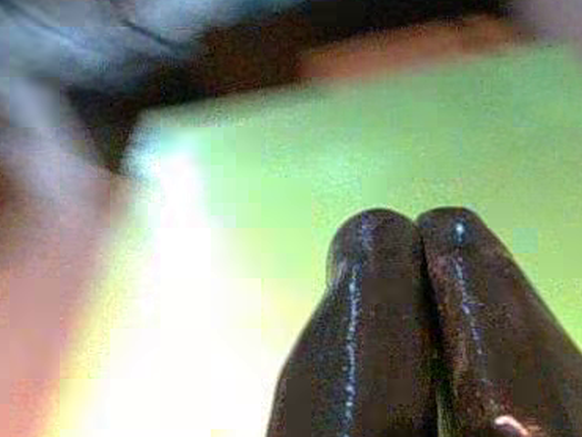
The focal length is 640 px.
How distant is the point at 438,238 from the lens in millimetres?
82

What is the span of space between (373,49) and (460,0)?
14.9 centimetres

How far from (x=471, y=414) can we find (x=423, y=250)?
28 mm

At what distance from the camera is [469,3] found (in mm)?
909

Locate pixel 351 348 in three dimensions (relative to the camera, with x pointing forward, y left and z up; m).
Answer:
(0.065, -0.006, -0.013)

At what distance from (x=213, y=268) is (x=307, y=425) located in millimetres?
449

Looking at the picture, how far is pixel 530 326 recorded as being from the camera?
2.56 inches

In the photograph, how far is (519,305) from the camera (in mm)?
68

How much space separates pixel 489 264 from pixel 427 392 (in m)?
0.019

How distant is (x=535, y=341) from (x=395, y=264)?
1.9cm

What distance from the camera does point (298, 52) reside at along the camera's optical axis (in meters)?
0.981

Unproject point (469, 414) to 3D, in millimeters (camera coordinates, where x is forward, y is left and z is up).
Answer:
(60, -17, -19)

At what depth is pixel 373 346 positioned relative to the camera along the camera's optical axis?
65 millimetres

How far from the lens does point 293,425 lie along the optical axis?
6.1cm

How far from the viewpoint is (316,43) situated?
967 mm

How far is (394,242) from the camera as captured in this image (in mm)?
80

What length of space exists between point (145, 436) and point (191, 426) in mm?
29

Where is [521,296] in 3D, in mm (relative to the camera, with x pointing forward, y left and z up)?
(70, -26, -9)
